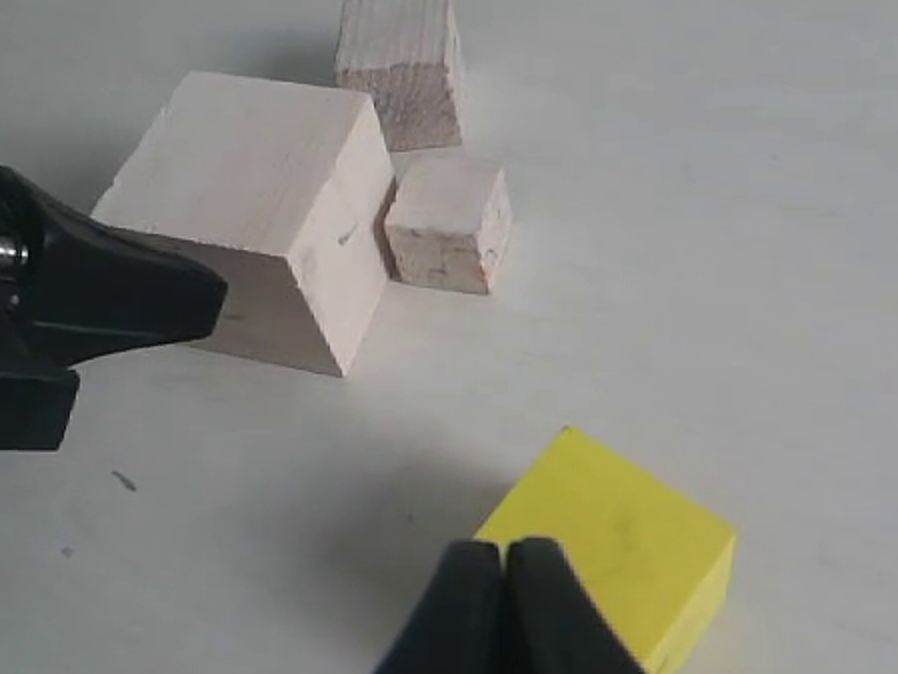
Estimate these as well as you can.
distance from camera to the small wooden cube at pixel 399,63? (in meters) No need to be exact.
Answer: 0.42
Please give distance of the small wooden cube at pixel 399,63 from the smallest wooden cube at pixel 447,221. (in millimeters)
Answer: 83
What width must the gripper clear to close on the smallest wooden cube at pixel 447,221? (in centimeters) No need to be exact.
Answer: 5
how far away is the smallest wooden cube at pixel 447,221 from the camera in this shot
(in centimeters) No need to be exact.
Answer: 38
